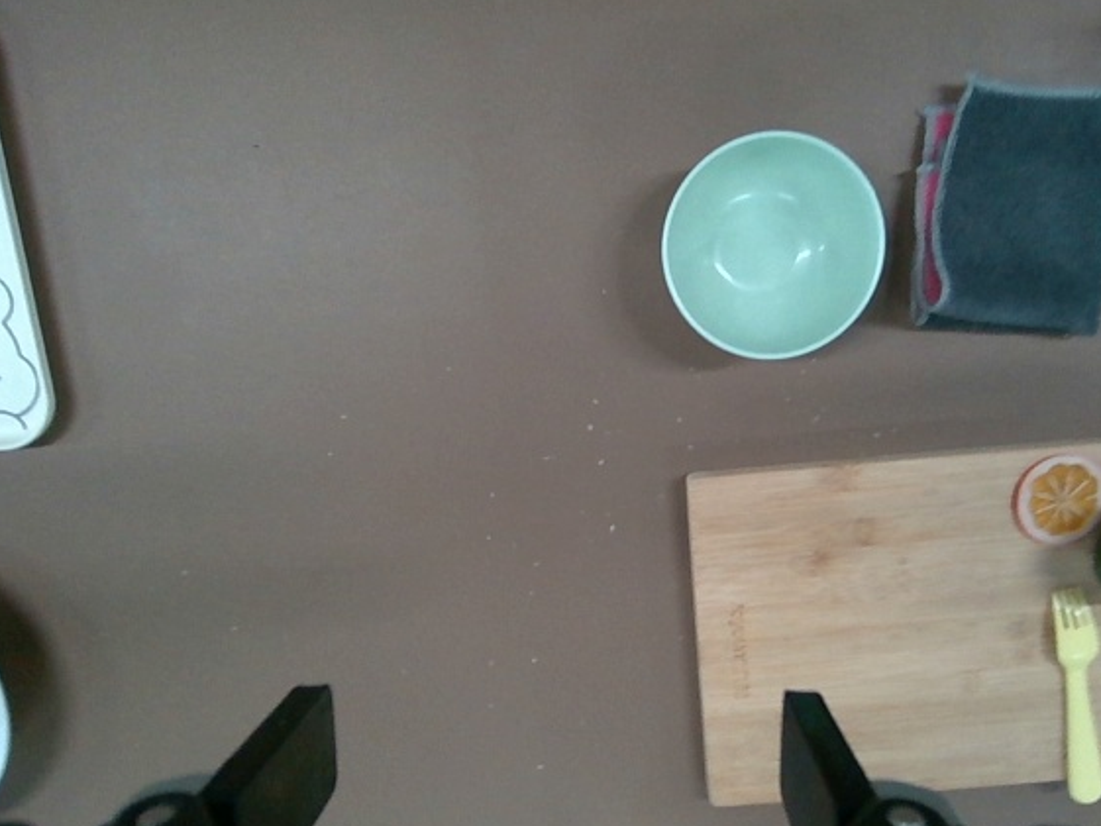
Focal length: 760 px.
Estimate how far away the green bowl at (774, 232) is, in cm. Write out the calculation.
Actual size ~ 12.0 cm
Edge pixels: (773, 132), (773, 358)
Size in the image = 358 - 132 = 226 px
Distance = focal length * actual size / size in the image = 760 * 12.0 / 226 = 40.4 cm
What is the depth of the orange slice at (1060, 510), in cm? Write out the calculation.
Actual size ~ 5.7 cm
Edge pixels: (1060, 456), (1060, 544)
Size in the image = 544 - 456 = 88 px
Distance = focal length * actual size / size in the image = 760 * 5.7 / 88 = 49.2 cm
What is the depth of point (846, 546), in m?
0.483
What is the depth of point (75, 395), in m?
0.485
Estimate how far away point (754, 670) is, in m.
0.503
